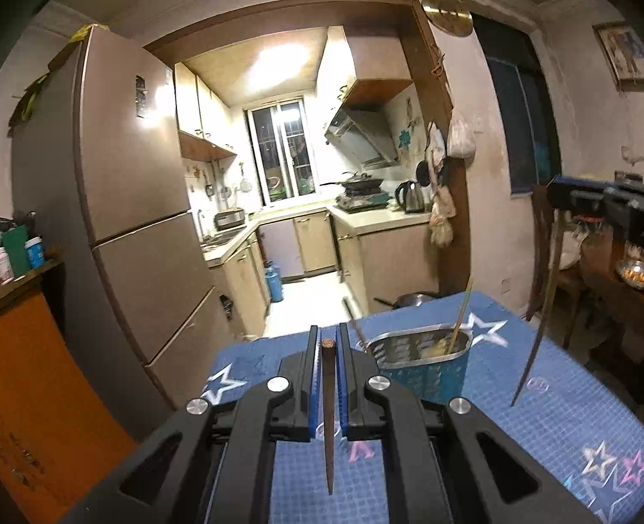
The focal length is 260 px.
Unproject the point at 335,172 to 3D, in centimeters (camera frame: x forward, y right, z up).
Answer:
(319.6, 16.8, 114.7)

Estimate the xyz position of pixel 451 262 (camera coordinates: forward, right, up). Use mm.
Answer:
(1442, 787, 1)

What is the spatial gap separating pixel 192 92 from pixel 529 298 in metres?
3.012

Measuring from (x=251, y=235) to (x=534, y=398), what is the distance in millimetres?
2372

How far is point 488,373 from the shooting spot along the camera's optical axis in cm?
38.3

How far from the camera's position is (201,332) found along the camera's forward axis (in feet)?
2.873

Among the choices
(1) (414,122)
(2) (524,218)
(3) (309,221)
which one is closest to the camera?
(2) (524,218)

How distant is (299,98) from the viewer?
2899mm

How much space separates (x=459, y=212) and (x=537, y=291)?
90.6 cm

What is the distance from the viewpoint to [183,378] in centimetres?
68.2

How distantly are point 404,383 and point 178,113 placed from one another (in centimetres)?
187.6

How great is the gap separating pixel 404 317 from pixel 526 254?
1.335 m

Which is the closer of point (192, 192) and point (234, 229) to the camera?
point (192, 192)

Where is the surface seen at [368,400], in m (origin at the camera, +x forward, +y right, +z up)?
(0.071, 0.014, -0.043)

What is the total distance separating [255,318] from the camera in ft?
6.167

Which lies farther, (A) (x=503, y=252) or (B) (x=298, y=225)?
(B) (x=298, y=225)

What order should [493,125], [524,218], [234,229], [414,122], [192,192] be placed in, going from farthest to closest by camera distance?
[234,229] > [192,192] > [414,122] > [524,218] > [493,125]

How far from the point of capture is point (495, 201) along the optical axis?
1204mm

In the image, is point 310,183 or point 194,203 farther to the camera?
point 310,183

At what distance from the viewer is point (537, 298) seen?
1370 mm

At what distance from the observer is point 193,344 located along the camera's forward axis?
79.5 centimetres

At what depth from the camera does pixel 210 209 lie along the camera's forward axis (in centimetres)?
277.5

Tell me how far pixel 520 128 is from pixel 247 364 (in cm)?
195.1
